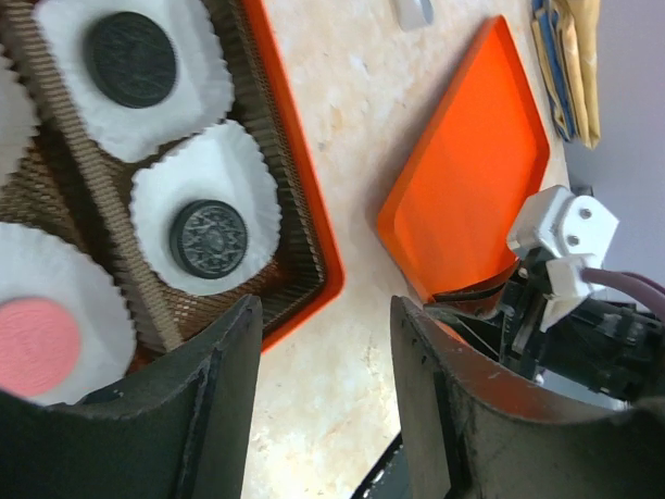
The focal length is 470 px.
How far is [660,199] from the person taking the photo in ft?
2.320

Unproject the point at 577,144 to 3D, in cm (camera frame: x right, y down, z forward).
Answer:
(38.4, -16.5, 73.7)

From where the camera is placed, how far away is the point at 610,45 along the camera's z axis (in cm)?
64.0

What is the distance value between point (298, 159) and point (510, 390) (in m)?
0.208

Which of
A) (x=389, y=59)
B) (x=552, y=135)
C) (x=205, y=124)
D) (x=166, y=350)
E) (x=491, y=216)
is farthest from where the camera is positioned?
(x=552, y=135)

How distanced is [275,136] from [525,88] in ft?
1.371

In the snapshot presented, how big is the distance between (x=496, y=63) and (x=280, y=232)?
14.45 inches

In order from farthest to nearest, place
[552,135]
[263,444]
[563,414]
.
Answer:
[552,135], [263,444], [563,414]

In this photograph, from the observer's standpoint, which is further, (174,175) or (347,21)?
(347,21)

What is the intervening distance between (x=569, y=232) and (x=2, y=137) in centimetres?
27.4

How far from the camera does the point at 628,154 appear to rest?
0.701 metres

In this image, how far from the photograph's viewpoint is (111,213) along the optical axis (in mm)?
203

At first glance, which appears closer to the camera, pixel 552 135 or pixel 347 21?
pixel 347 21

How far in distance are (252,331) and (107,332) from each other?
0.456 ft

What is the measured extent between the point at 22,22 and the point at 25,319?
125mm

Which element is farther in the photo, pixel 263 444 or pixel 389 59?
pixel 389 59

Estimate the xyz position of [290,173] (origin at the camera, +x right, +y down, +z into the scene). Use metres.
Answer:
(-0.024, -0.044, 0.271)

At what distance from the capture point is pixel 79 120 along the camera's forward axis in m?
0.191

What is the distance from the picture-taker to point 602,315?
0.971ft

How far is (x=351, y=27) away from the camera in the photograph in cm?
36.5

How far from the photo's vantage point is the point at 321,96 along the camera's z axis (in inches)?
13.60

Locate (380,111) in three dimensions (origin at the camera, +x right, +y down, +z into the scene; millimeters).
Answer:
(40, -116, 395)

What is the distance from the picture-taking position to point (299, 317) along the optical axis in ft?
0.891
